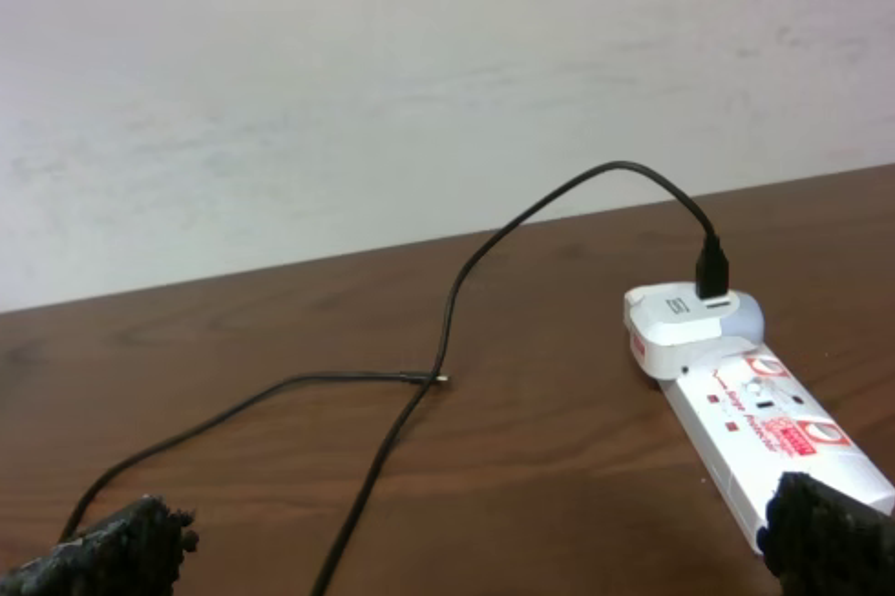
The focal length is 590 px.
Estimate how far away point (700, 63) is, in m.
0.529
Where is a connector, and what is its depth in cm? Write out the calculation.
Location: (711, 271)
Edges: (712, 234), (712, 297)
Size in pixels = 297 - 234 = 63 px
Real size ≈ 3.5 cm
Distance from the camera = focal length · real size / size in pixels = 590 · 3.5 / 63 = 32.8 cm
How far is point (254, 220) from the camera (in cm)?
59.3
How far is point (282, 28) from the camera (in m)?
0.504
